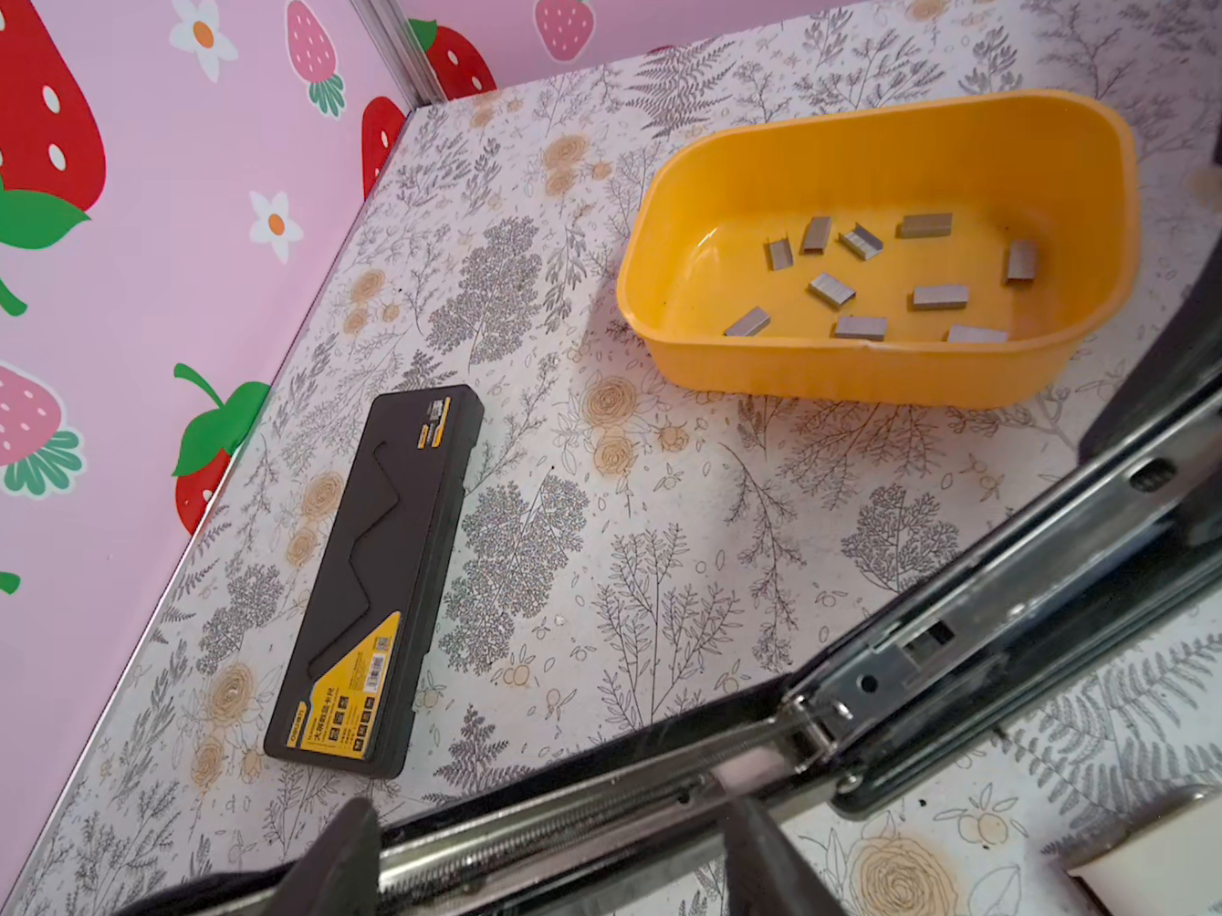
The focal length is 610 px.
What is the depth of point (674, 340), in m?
0.340
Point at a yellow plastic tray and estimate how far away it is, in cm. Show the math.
Pixel: (1020, 162)
Edges: (863, 112), (896, 402)
Size in the image = sqrt((896 - 863)^2 + (402 - 112)^2) = 292 px
Real size ≈ 17.0 cm
Depth = focal length * real size / size in the image = 610 * 17.0 / 292 = 35.5 cm
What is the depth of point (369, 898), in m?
0.087
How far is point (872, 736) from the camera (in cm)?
13.8
